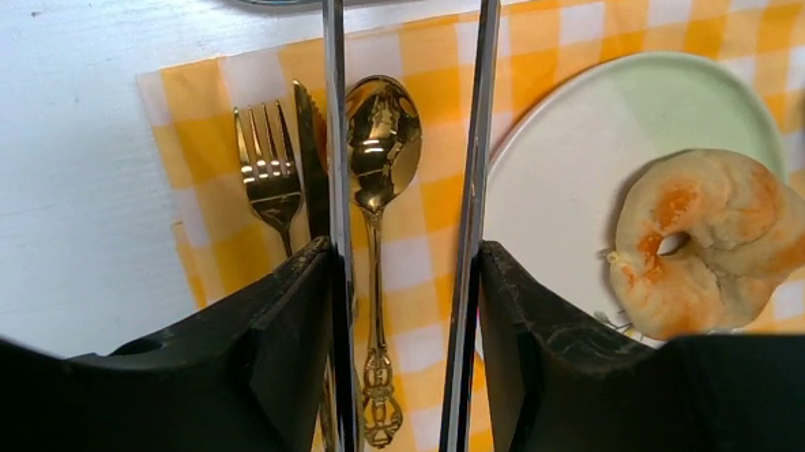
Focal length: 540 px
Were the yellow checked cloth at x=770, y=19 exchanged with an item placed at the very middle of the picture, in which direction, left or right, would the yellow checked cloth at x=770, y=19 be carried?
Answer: left
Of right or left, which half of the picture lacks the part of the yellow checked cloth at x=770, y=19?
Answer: left
